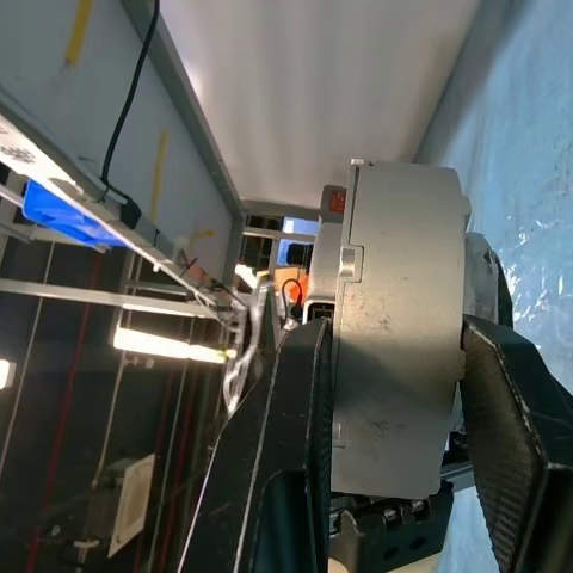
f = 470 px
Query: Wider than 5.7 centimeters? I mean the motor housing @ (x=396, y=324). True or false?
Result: False.
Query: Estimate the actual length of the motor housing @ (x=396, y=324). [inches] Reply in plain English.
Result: Based on the photo, the length of the motor housing @ (x=396, y=324) is estimated at 2.8 inches.
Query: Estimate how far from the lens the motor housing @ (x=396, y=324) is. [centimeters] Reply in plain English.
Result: In camera coordinates, the motor housing @ (x=396, y=324) has a depth of 9.0 centimeters.
